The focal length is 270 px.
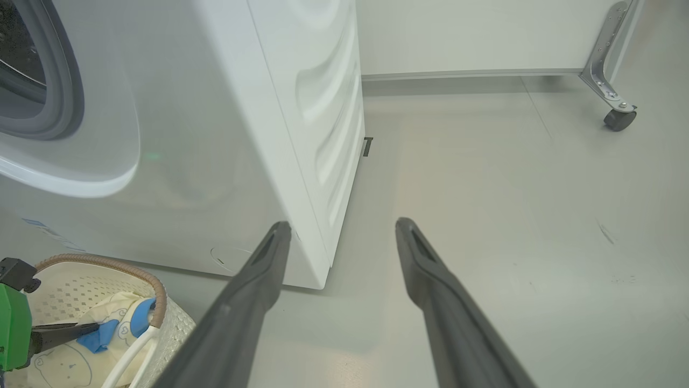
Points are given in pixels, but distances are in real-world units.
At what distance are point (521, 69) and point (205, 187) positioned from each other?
2.569ft

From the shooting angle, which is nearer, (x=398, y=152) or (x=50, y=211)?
(x=50, y=211)

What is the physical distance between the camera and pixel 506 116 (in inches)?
26.07

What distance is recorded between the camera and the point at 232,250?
0.352 meters

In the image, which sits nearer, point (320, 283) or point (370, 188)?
point (320, 283)

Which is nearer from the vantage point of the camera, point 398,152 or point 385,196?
point 385,196

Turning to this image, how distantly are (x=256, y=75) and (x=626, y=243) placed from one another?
1.979 ft

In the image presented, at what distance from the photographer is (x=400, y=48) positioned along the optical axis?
26.35 inches

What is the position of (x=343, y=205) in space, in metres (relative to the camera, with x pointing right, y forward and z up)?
(0.001, 0.486, -0.027)

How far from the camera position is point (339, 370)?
1.113 ft

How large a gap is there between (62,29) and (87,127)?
0.358 feet

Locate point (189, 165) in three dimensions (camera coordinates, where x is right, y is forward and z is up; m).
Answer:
(-0.138, 0.234, 0.023)

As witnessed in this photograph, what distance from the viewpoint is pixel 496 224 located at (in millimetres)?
468

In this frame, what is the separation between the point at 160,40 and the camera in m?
0.154

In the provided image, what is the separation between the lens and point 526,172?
1.770 ft

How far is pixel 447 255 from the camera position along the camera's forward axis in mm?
435

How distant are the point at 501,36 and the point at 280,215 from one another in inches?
27.07
